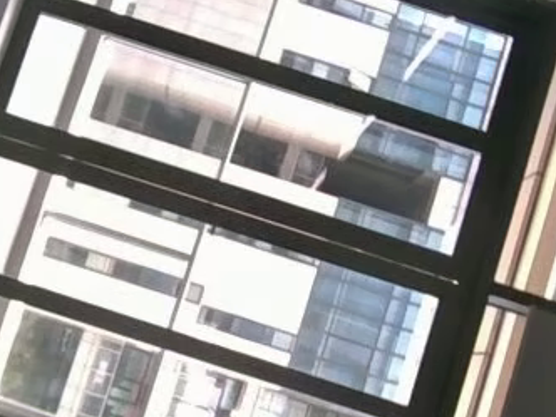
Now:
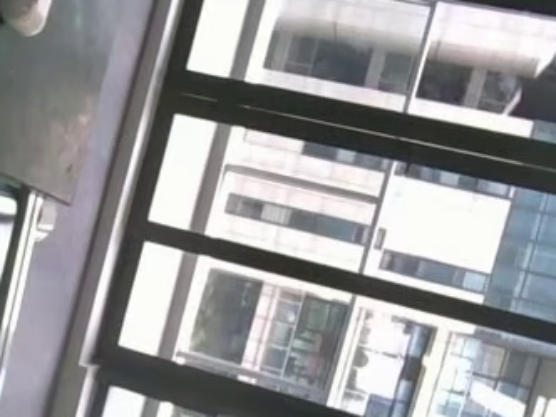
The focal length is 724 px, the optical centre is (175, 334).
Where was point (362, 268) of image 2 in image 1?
[171, 323]
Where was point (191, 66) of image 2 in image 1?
[11, 110]
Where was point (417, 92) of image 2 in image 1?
[233, 161]
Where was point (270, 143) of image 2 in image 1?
[91, 193]
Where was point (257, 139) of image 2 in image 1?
[77, 188]
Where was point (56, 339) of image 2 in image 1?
out of view
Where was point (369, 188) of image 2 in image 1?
[181, 245]
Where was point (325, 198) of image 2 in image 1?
[141, 251]
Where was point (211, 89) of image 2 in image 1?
[31, 135]
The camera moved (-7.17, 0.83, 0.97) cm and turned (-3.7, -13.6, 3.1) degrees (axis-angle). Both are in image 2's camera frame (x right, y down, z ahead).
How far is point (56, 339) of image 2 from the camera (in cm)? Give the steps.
Same point in image 1: out of view, so can't triangulate
Estimated depth ≈ 262.1 cm
